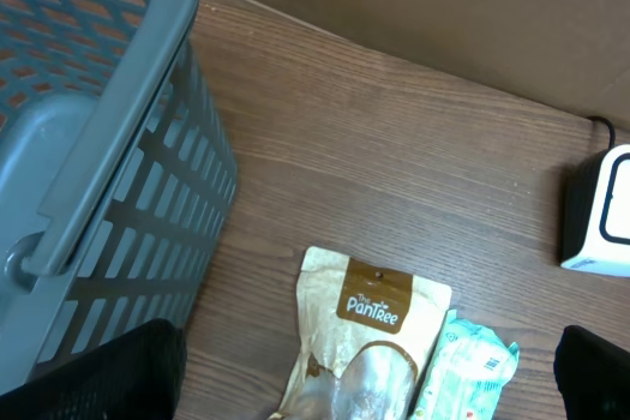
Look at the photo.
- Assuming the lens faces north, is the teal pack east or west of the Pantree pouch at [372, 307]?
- east
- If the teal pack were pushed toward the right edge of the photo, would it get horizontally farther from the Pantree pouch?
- yes
